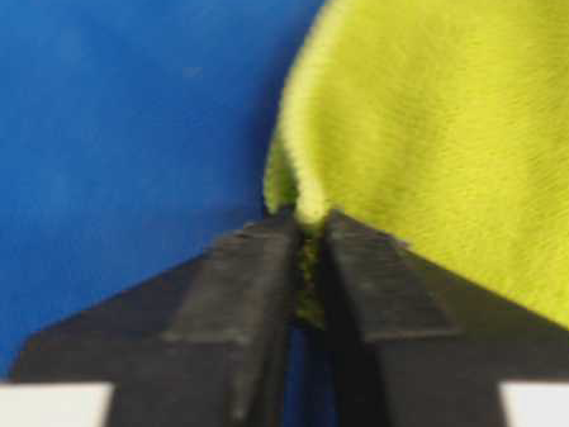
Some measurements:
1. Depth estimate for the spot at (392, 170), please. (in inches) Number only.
7
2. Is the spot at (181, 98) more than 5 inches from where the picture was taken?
yes
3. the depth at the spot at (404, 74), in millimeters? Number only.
175
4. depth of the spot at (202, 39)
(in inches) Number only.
7
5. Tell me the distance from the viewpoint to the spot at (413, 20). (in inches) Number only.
7
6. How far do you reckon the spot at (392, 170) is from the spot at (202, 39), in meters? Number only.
0.05
